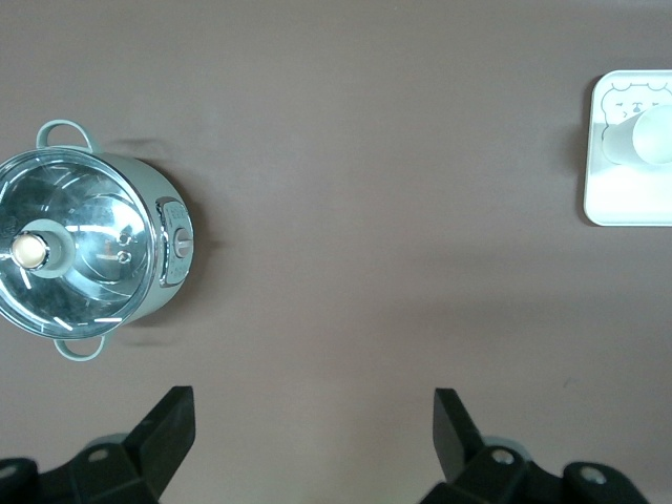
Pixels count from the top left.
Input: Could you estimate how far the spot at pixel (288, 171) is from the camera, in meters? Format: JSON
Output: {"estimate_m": 0.62}
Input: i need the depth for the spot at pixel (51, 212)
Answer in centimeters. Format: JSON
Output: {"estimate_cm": 56}
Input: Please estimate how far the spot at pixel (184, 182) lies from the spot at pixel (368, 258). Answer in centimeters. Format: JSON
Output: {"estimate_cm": 31}
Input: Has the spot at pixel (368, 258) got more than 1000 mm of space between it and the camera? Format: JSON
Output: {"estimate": false}
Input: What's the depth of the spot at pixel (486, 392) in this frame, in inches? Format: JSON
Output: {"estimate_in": 26}
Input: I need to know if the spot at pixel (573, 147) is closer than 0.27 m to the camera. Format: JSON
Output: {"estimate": false}
